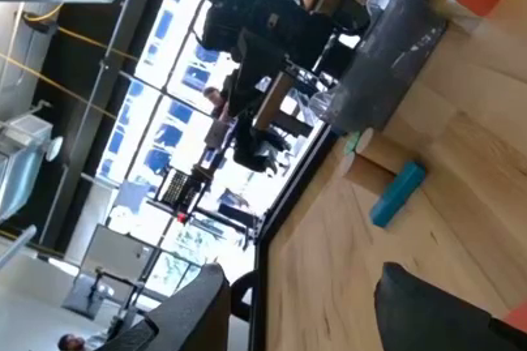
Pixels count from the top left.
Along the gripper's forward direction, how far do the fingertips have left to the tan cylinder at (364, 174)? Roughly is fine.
about 33 cm
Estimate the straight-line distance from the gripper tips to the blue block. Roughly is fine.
about 31 cm
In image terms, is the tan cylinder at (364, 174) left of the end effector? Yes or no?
no
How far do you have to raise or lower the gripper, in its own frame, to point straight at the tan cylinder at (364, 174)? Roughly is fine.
down: 6 cm
